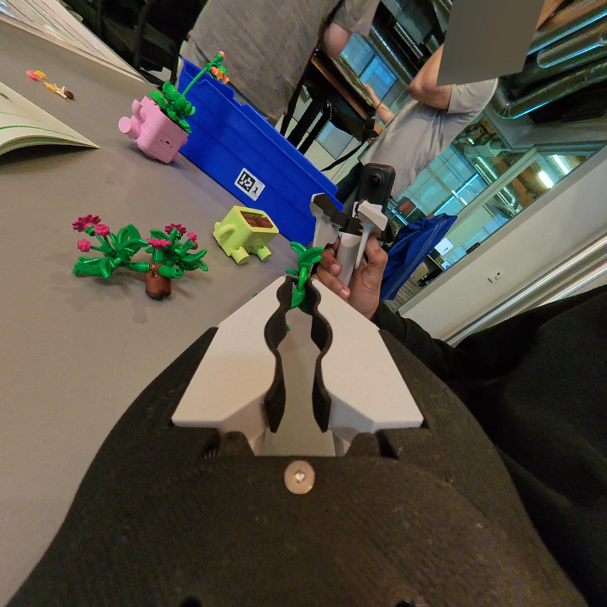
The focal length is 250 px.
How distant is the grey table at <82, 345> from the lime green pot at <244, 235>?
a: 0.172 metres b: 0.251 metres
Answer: a: 0.172 metres
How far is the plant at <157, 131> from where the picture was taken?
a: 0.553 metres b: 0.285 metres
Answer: b: 0.285 metres
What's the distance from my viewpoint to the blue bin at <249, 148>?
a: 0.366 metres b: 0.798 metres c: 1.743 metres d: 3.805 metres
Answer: a: 0.366 metres
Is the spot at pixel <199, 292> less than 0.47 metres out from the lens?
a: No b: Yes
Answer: b: Yes
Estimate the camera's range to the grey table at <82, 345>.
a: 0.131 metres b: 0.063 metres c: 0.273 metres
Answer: a: 0.131 metres
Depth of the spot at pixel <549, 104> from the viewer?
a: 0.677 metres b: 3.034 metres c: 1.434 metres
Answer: b: 3.034 metres
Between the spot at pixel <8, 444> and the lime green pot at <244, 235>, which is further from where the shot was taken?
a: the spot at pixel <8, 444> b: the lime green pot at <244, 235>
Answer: b: the lime green pot at <244, 235>
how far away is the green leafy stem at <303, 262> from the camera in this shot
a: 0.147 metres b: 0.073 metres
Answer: a: 0.147 metres
